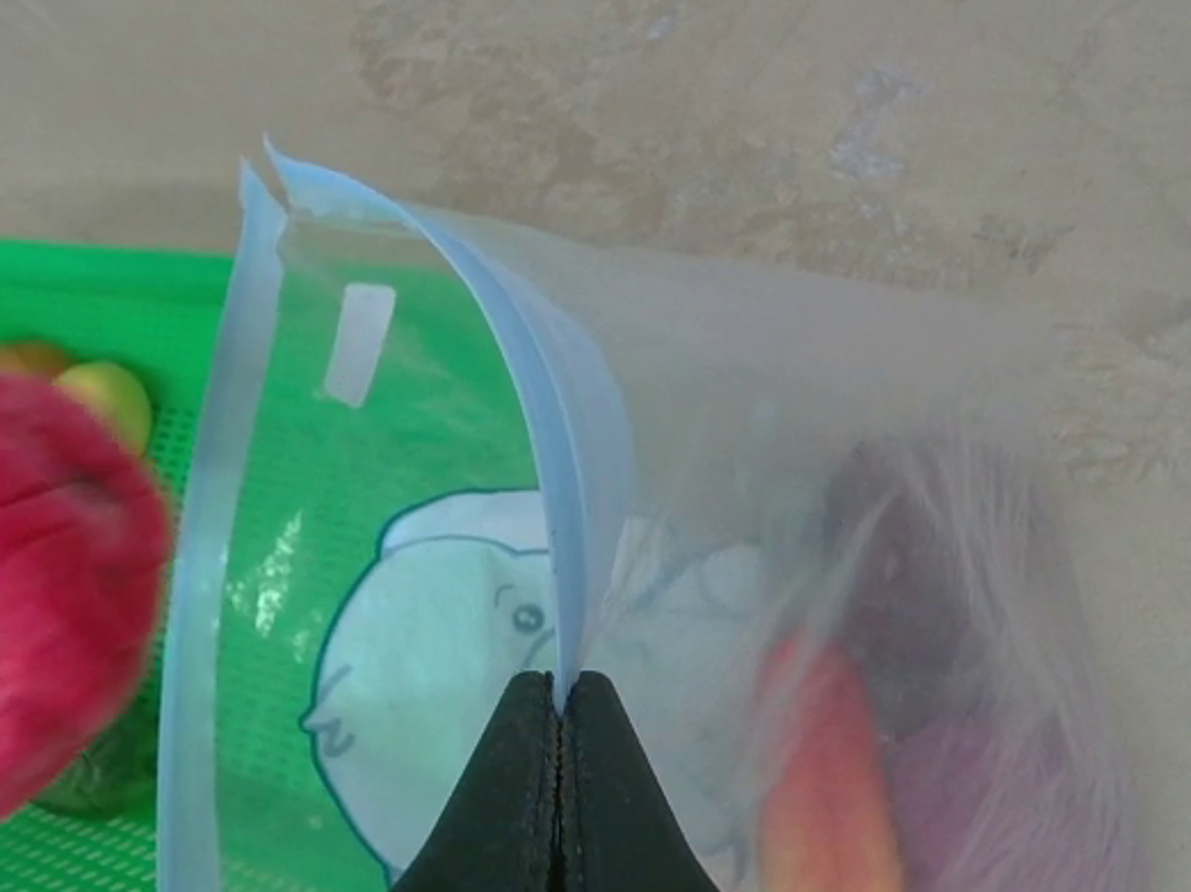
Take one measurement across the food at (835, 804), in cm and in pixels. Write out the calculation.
Actual size ≈ 4.1 cm
Endpoints: (763, 804), (886, 804)
Apparent size = 886 - 763 = 123 px
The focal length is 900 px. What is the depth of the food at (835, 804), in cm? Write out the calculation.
Distance = focal length * actual size / apparent size = 900 * 4.1 / 123 = 30.0 cm
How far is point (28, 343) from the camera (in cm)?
45.3
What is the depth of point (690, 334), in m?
0.384
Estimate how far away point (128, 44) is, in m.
0.563
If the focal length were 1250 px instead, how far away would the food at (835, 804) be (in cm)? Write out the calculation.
Distance = focal length * actual size / apparent size = 1250 * 4.1 / 123 = 41.7 cm
